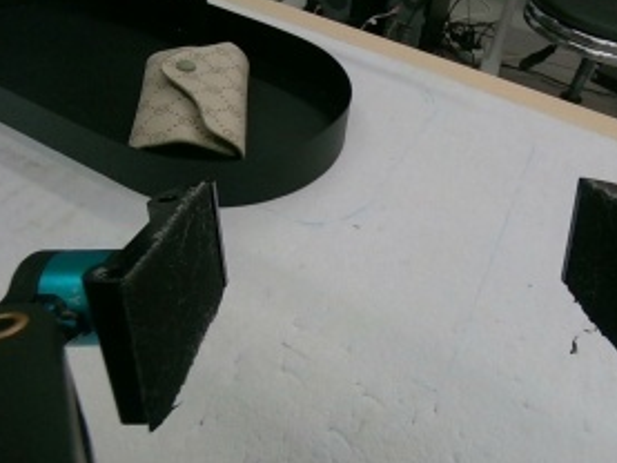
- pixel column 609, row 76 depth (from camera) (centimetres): 176.1
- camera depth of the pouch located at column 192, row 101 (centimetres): 26.7
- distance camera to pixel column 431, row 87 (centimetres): 36.0
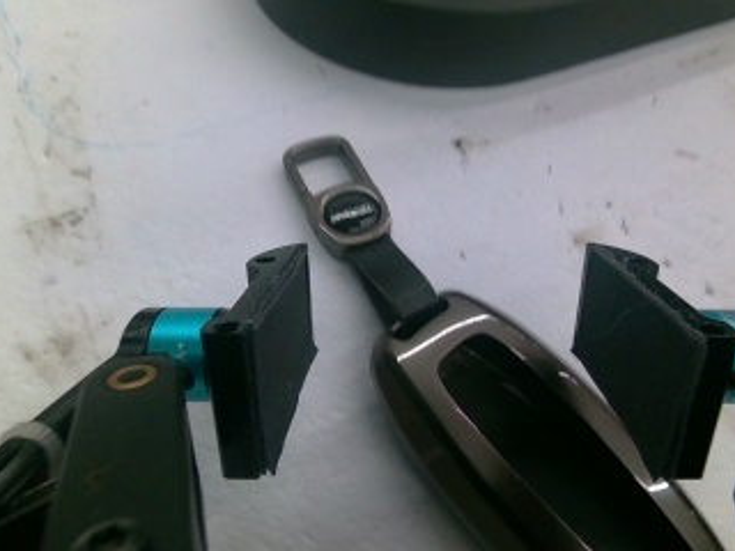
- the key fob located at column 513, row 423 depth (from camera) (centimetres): 10.7
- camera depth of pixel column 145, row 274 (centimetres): 13.4
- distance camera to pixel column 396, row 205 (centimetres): 15.1
